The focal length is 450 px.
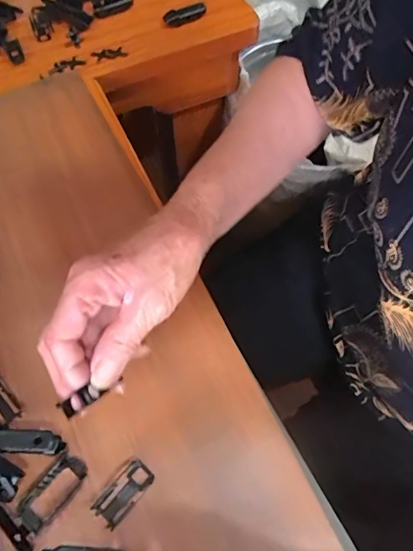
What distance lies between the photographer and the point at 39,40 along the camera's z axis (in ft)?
1.704

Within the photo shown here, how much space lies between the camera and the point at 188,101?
621 millimetres

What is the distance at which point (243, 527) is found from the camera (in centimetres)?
30.6

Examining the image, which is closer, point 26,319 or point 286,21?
point 26,319

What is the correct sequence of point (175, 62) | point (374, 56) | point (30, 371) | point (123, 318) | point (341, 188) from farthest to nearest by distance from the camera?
1. point (175, 62)
2. point (341, 188)
3. point (30, 371)
4. point (374, 56)
5. point (123, 318)

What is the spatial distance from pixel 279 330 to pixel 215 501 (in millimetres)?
243

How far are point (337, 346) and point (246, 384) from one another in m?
0.134

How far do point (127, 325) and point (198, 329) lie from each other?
0.311 ft

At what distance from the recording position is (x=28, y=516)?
0.995 ft

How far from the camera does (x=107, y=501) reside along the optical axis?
0.309 meters

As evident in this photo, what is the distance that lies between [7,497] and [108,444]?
0.067m

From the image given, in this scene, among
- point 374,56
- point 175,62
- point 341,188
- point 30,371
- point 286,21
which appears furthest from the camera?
point 286,21

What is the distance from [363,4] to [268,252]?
0.276m

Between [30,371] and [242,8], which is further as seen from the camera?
[242,8]

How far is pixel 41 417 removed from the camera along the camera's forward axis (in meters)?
0.332

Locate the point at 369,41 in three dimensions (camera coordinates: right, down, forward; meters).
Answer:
(0.111, -0.159, 0.296)

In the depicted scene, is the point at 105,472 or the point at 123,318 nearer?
the point at 123,318

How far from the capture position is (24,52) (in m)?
0.504

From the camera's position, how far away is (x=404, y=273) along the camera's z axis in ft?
1.009

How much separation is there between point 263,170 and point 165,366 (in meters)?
0.165

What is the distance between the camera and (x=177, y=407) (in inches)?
13.18

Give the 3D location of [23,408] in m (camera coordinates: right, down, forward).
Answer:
(-0.131, 0.094, 0.334)

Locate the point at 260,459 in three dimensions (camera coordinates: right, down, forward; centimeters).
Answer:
(3.8, 12.7, 32.4)
